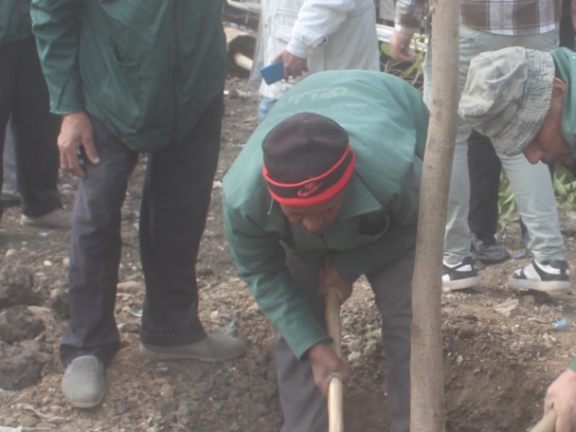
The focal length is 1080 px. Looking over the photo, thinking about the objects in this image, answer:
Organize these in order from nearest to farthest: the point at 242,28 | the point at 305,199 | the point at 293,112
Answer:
the point at 305,199 < the point at 293,112 < the point at 242,28

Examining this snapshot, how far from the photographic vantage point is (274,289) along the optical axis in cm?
339

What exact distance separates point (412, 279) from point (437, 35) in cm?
80

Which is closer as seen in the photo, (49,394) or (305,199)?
(305,199)

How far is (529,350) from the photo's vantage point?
4033mm

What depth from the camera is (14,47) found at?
5192mm

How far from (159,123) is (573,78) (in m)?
1.56

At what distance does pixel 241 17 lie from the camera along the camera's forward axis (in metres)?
9.35

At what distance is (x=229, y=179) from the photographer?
328 cm

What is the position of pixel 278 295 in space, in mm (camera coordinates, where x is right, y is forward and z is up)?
(-28, 3391, -247)

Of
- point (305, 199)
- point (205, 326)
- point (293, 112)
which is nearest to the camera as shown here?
point (305, 199)

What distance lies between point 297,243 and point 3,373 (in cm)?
128

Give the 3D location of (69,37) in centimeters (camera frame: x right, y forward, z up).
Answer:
(-70, 360, 58)

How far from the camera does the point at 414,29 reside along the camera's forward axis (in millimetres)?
4451

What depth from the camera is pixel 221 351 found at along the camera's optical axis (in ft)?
13.7

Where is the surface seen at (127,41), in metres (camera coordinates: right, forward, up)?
(-0.50, 3.52, 0.56)

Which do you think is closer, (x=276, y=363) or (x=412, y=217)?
(x=412, y=217)

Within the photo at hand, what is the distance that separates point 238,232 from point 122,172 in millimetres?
637

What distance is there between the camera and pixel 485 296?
4.48 meters

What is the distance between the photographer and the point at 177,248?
3.97 m

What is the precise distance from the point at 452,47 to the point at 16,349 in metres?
2.05

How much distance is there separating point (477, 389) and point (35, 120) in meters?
2.61
